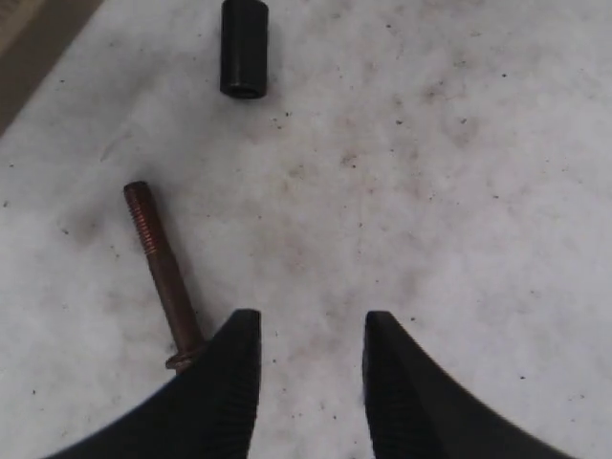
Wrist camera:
The copper bolt @ <160, 267> lies at a distance from the black sleeve @ <243, 48> of about 8.5 centimetres.
The direct distance between the spot at <247, 282> and the spot at <199, 173> works out to 4.6 centimetres.
From where the picture was taken, the spot at <199, 173> is about 18.3 centimetres away.
Between the black sleeve @ <243, 48> and the spot at <563, 339>, the one more in the foreground is the black sleeve @ <243, 48>.
The Euclidean distance from the spot at <563, 339> to the spot at <65, 137> measures 22.4 centimetres.
The distance between the lens and the copper bolt @ <160, 267> is 17.0 centimetres.
